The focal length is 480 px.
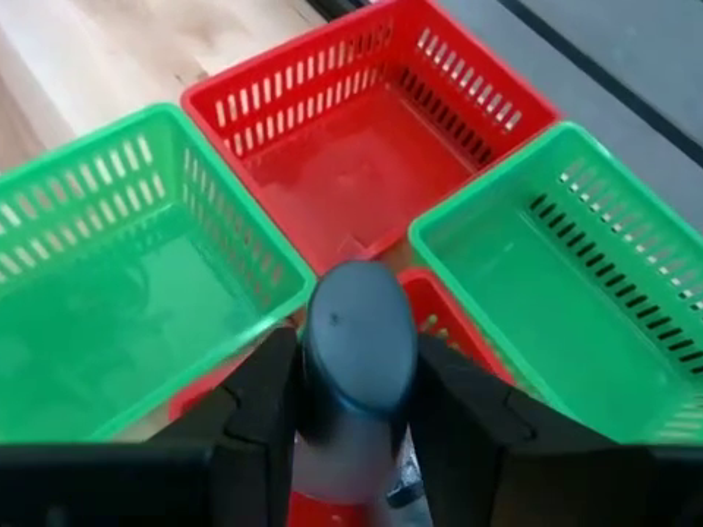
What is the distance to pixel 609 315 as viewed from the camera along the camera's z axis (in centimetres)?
26.4

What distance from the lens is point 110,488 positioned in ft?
0.11

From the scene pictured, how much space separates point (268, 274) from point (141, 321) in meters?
0.07

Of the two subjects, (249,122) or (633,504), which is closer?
(633,504)

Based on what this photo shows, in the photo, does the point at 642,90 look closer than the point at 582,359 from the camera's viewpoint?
No

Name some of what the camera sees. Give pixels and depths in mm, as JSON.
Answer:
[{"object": "small dark grey bottle", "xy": [350, 352], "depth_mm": 78}]

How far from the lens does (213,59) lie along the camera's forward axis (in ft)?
0.97

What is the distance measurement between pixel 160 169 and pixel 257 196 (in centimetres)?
6.5

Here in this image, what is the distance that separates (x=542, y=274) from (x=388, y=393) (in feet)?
0.70

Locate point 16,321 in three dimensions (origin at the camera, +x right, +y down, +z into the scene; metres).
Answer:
(-0.156, 0.027, 0.207)

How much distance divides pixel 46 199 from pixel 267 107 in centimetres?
11.6

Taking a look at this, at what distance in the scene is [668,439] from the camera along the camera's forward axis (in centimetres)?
23.2

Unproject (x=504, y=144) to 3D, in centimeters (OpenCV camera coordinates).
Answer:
(8.3, -6.6, 27.0)

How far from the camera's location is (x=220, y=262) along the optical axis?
236mm

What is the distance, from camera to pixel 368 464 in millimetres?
87

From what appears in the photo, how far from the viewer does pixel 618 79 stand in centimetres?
172.3

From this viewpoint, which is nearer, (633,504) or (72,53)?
(633,504)

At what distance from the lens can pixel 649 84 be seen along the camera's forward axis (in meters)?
1.74
